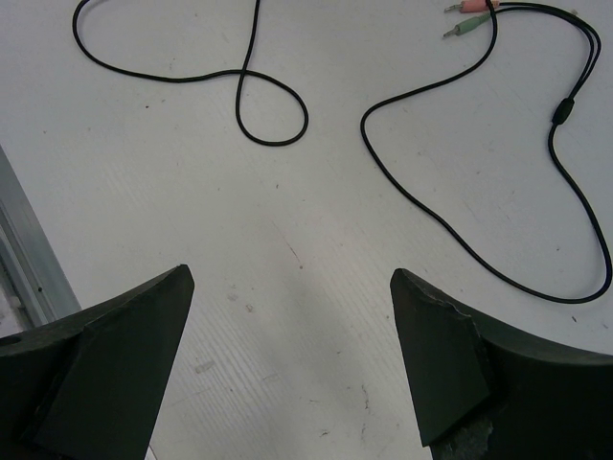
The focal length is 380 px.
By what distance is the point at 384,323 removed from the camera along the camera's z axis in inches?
10.56

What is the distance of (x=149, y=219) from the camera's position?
291mm

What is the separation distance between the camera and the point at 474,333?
85 millimetres

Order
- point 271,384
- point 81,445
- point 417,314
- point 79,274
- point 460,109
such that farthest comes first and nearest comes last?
point 460,109
point 79,274
point 271,384
point 417,314
point 81,445

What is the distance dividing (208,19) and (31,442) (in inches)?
13.97

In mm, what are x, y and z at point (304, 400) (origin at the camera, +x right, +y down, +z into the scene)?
(-2, 113, 257)

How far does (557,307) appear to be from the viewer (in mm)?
268

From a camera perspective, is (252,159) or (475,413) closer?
(475,413)

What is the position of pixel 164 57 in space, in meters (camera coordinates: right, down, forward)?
(-0.125, -0.155, 0.325)

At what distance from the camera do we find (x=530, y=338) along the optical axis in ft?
0.274

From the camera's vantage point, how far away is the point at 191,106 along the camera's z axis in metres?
0.313

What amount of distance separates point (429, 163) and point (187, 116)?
0.202 meters

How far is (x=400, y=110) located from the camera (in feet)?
1.009

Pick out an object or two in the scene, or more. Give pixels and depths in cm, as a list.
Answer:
- plugs [468,25]: 31.9 cm

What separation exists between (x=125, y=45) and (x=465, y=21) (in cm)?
29.7

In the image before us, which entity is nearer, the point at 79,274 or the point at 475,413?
the point at 475,413

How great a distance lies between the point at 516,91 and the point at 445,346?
294mm

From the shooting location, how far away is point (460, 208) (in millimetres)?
287
